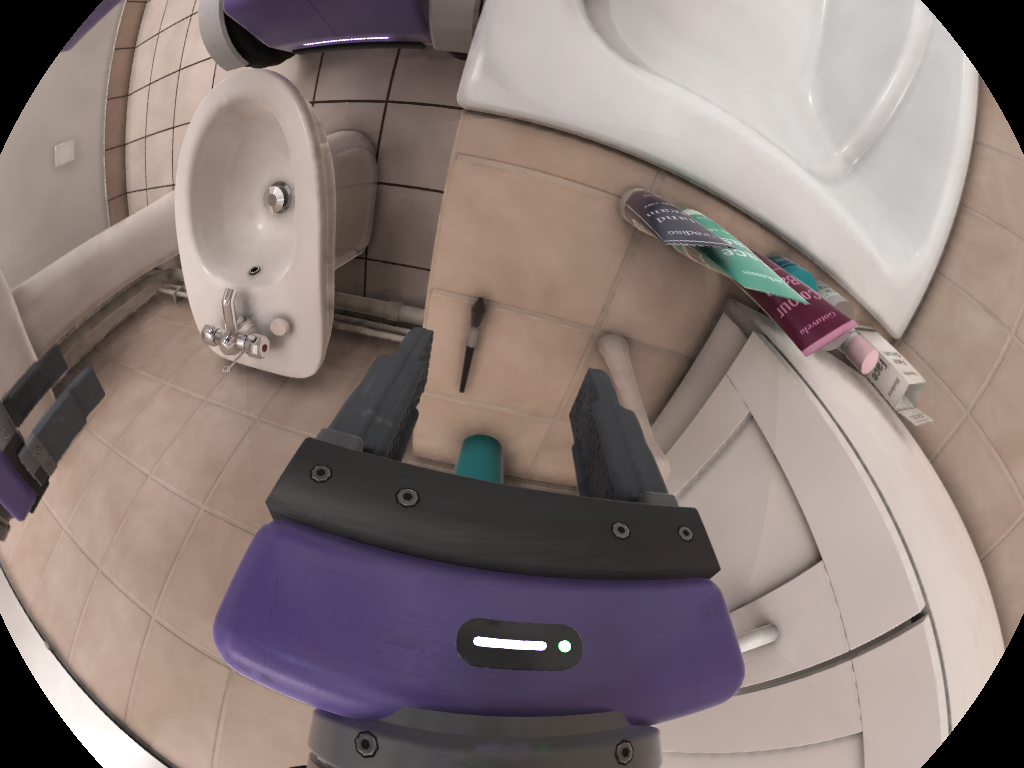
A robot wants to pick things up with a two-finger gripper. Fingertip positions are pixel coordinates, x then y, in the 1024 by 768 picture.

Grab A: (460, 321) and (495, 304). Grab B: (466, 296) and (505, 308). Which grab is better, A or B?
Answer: A

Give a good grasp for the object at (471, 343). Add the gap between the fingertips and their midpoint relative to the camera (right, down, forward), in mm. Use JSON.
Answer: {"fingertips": [[455, 343], [489, 344]], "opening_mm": 42, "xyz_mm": [-47, -48, 399]}

